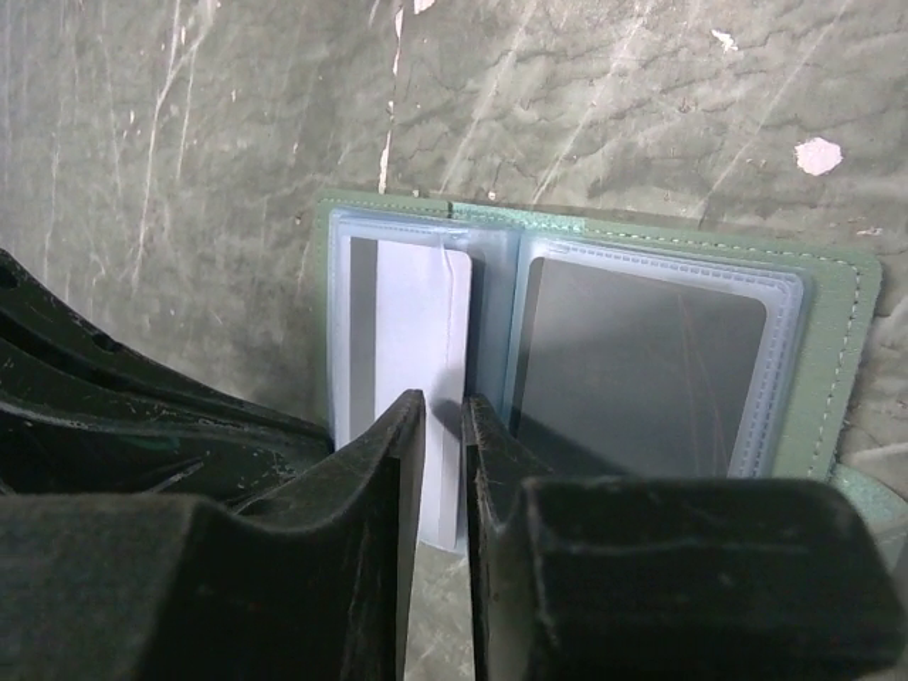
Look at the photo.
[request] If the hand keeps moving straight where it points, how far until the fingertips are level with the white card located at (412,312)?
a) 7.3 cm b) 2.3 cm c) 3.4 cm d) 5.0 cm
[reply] b)
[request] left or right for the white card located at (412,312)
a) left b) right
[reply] a)
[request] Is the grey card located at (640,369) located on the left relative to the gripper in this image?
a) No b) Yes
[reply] a)
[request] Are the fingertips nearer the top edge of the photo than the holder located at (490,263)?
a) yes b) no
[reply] b)
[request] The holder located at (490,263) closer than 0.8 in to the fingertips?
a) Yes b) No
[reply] b)
